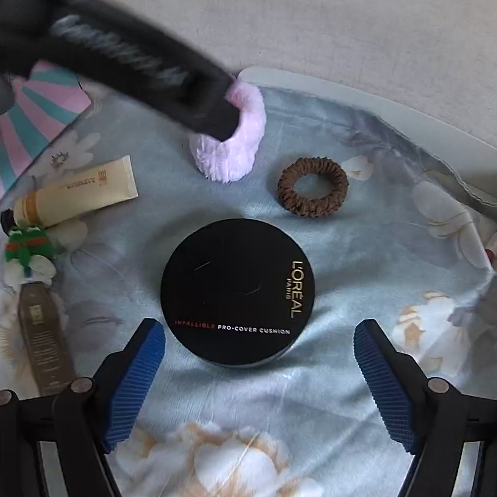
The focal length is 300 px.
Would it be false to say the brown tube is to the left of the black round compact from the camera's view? no
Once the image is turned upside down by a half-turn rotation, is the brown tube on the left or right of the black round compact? right
